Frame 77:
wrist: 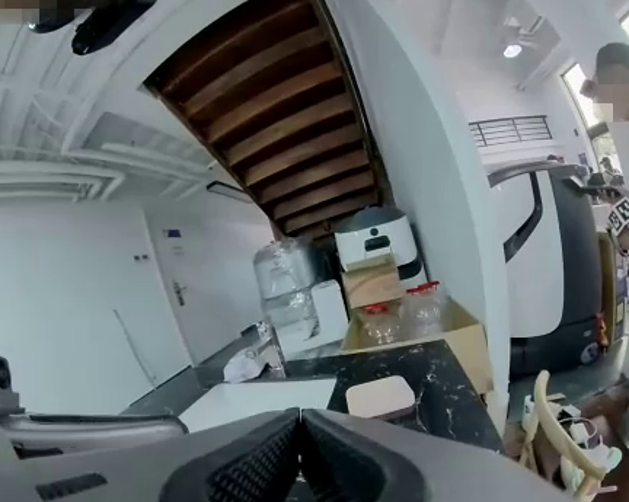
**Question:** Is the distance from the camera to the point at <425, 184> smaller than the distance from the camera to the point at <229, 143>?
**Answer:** Yes.

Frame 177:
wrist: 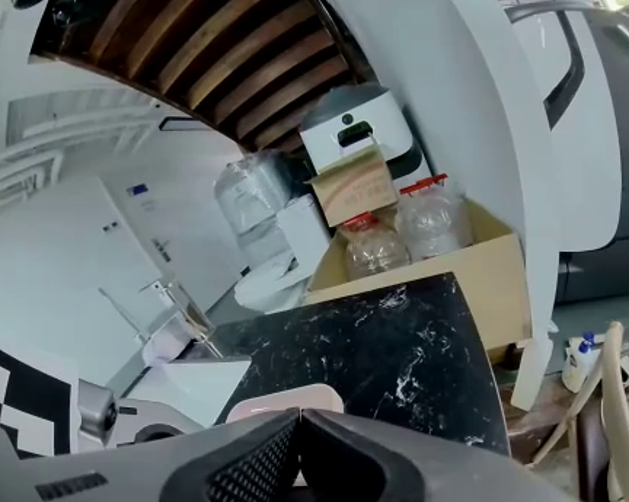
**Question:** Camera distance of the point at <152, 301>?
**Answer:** 2.00 meters.

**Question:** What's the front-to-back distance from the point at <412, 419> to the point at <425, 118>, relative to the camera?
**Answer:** 0.82 meters.

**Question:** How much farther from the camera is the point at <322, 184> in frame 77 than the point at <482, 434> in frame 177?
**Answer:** 2.28 meters.

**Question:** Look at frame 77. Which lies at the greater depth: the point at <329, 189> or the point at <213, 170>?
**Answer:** The point at <213, 170>.

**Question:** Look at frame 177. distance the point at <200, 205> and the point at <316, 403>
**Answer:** 3.43 meters.

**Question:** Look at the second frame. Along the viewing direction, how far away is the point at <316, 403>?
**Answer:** 0.17 meters.

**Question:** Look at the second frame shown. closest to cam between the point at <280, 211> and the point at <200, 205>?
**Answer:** The point at <280, 211>.

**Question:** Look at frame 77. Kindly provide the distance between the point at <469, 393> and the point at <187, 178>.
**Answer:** 3.18 meters.

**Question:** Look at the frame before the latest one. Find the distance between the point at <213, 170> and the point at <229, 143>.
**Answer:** 1.14 meters.

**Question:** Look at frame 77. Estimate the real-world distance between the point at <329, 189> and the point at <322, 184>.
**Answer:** 0.11 meters.

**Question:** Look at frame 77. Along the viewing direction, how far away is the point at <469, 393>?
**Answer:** 0.30 meters.

